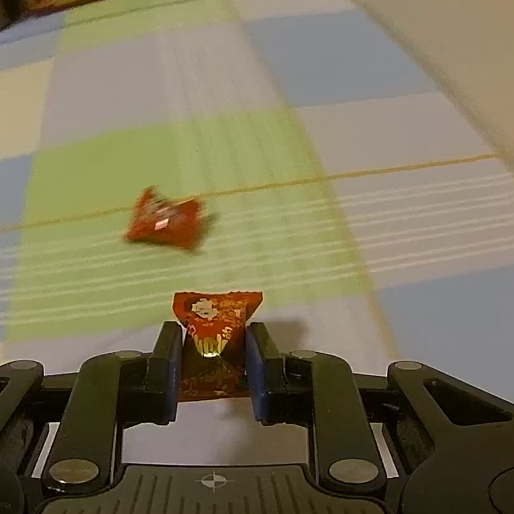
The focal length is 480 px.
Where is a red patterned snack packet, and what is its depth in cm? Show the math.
Position in the image: (159, 219)
Endpoints: (133, 212), (200, 230)
Apparent size = √((200 - 133)² + (230 - 212)²) = 69 px
True size ≈ 3.8 cm
Distance from the camera = focal length × true size / apparent size = 480 × 3.8 / 69 = 26.4 cm
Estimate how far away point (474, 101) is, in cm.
28.2
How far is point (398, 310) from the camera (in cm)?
20.1
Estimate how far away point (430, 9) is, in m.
0.304
